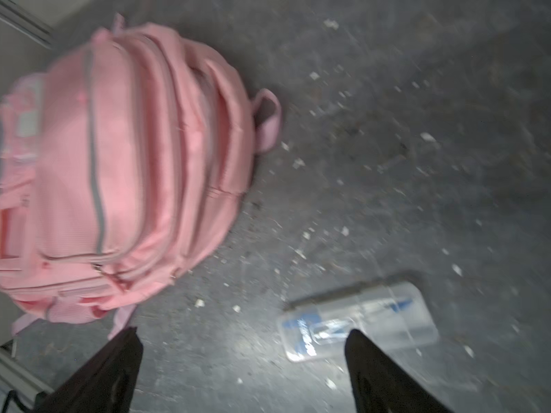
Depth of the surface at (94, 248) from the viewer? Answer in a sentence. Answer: The distance from the camera to the surface at (94, 248) is 0.200 metres.
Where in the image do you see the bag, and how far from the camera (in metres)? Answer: (125, 171), 0.188 metres
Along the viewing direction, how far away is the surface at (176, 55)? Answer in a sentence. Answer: The camera sees the surface at (176, 55) at a depth of 0.202 metres.
